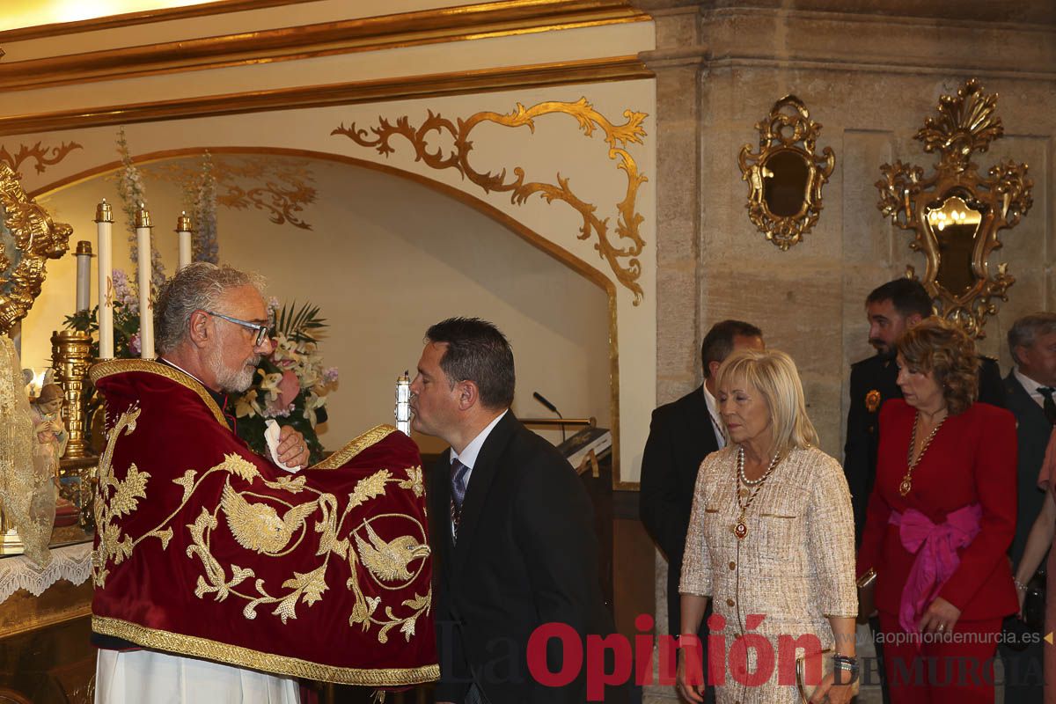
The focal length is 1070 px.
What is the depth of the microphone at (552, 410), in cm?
662.5
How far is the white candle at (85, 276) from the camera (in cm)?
372.5
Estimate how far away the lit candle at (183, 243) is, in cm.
368.2
